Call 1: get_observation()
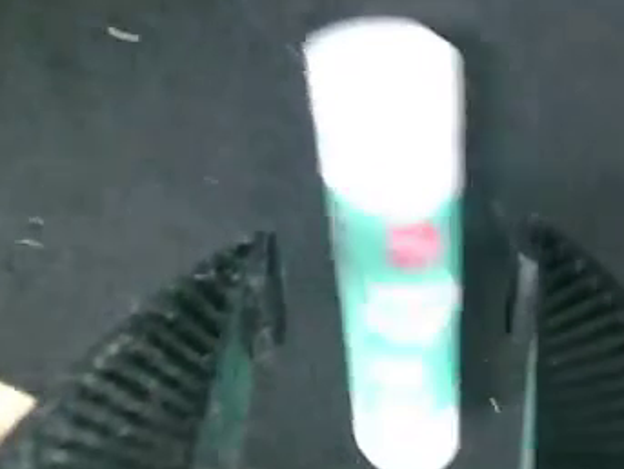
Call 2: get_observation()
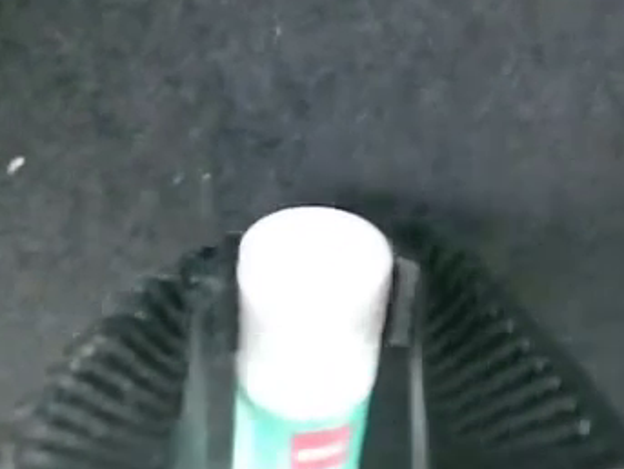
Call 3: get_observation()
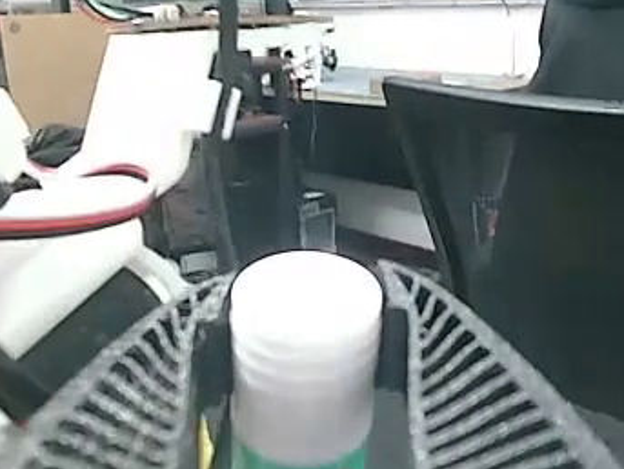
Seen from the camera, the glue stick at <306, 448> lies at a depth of 12.5 cm.
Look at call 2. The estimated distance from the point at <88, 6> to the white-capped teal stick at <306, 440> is 7.3 cm.
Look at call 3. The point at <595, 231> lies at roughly 66.6 cm from the camera.
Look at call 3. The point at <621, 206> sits 64.0 cm from the camera.
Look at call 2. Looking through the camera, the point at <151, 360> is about 10.7 cm away.
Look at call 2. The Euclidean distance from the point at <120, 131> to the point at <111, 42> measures 1.5 cm.
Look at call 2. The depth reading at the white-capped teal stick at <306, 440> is 12.9 cm.
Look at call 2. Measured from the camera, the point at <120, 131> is 13.3 cm away.
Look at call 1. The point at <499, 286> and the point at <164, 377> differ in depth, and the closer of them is the point at <164, 377>.
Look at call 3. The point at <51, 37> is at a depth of 231.3 cm.
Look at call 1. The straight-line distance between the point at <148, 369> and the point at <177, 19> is 6.0 cm.
